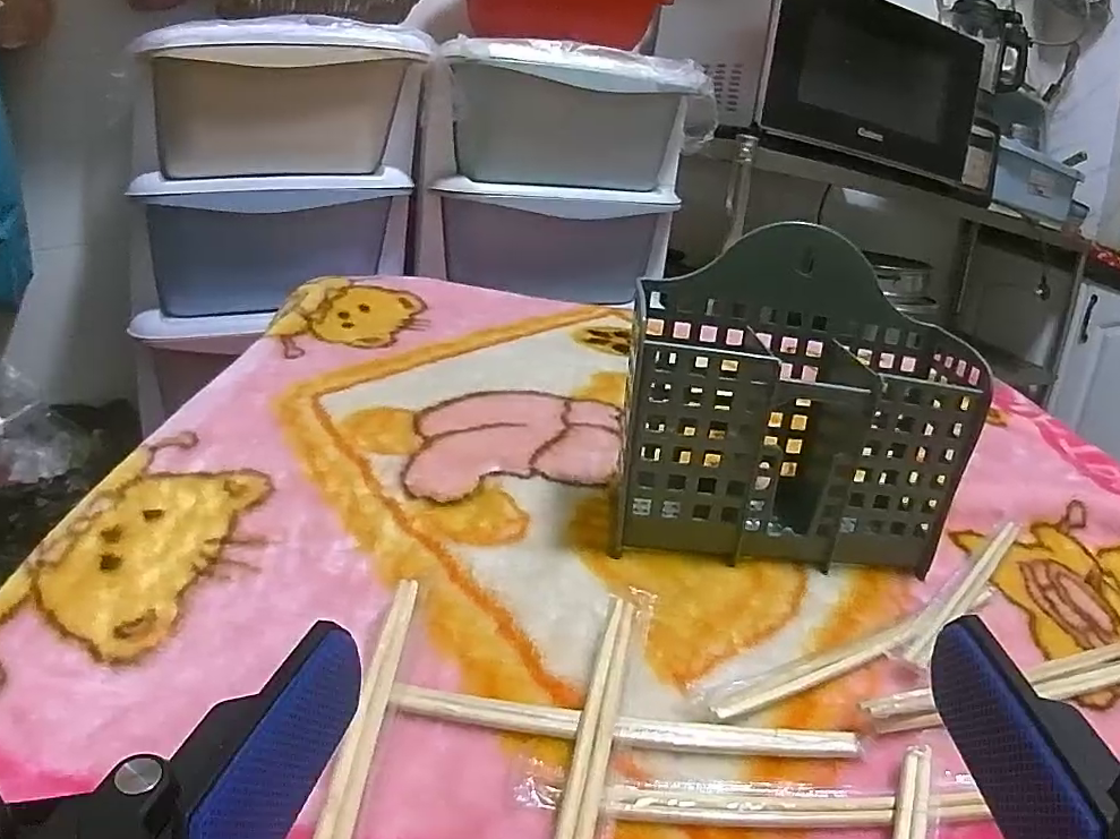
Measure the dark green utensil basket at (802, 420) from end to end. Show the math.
Real size: about 17.5 cm
Endpoints: (791, 560), (826, 229)
Apparent size = sqrt((826 - 791)^2 + (560 - 229)^2) = 333 px
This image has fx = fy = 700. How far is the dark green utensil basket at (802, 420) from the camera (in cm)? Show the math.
Depth = focal length * real size / apparent size = 700 * 17.5 / 333 = 36.8 cm
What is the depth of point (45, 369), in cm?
81.5
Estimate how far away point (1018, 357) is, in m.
1.659
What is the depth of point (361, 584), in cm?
28.3
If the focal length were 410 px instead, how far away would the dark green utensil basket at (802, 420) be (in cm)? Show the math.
Depth = focal length * real size / apparent size = 410 * 17.5 / 333 = 21.5 cm
